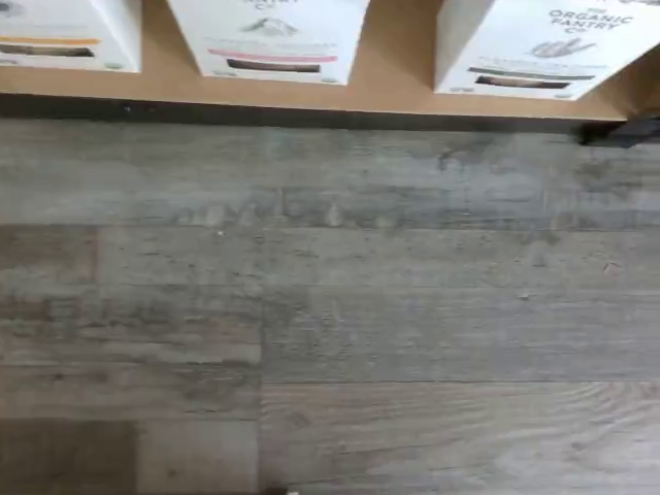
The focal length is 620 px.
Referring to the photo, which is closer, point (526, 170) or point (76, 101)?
point (76, 101)

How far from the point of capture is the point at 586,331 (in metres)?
0.594

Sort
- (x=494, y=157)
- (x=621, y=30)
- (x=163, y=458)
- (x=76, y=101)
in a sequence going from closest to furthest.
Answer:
(x=621, y=30), (x=76, y=101), (x=163, y=458), (x=494, y=157)

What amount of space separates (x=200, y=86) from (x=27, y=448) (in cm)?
34.9

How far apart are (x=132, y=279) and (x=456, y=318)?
300mm

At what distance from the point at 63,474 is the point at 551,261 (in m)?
0.485

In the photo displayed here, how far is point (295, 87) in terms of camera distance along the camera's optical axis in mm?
517

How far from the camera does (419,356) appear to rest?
0.579 metres

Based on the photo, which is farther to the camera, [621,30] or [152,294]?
[152,294]

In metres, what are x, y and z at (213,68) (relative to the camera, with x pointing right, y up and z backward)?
(-0.098, 0.149, -0.489)

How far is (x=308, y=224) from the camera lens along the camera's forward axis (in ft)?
1.905

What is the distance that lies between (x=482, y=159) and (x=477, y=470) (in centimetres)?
29.1

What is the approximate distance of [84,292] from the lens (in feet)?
1.845

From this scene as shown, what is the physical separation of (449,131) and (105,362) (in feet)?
1.252

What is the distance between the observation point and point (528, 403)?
1.915 feet

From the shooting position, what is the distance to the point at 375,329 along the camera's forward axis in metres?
0.577

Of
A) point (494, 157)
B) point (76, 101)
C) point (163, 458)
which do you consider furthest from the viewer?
point (494, 157)

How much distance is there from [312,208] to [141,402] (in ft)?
0.765

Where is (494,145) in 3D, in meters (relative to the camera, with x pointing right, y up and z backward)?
(0.150, 0.109, -0.600)

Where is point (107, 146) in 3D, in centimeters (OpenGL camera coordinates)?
(-21.2, 10.2, -57.2)

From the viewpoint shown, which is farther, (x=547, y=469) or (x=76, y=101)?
(x=547, y=469)

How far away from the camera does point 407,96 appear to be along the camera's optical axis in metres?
0.525

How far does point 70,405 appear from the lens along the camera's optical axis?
0.555 metres
